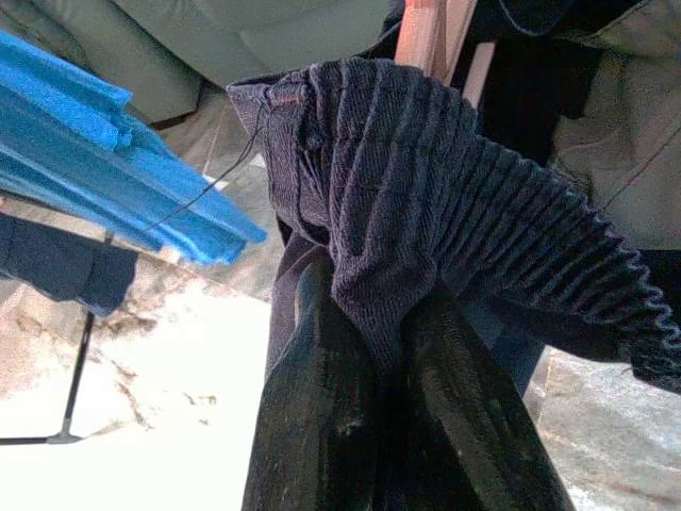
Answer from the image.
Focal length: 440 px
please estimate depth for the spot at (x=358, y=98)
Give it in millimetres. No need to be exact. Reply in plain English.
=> Around 73 millimetres.
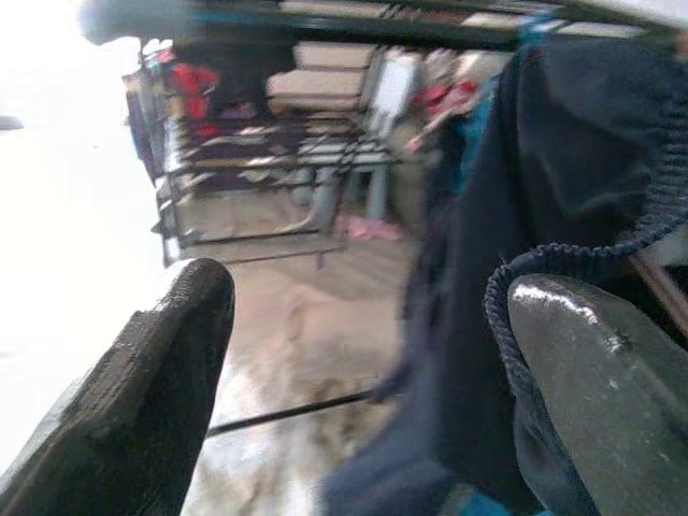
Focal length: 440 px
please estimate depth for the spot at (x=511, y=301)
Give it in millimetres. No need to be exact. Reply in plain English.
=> Around 102 millimetres.
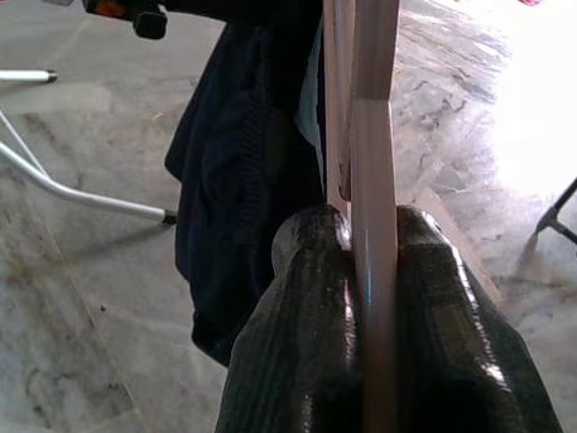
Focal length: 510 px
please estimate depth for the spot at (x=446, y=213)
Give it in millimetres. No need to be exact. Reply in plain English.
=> Around 1178 millimetres.
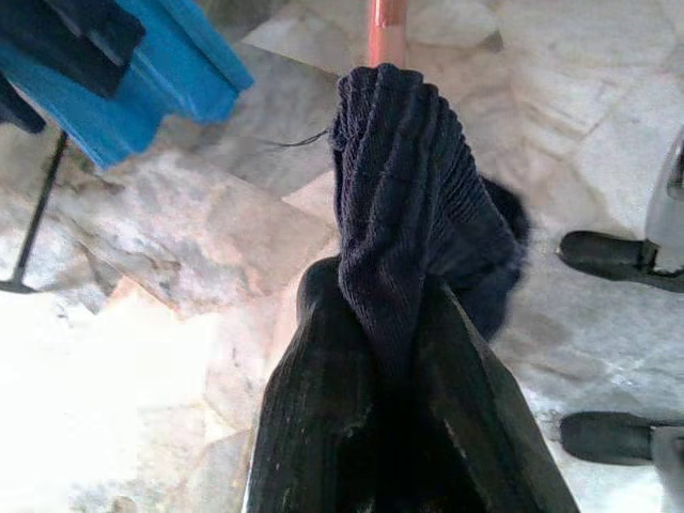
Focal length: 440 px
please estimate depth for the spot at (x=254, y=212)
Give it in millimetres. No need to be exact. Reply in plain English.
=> Around 876 millimetres.
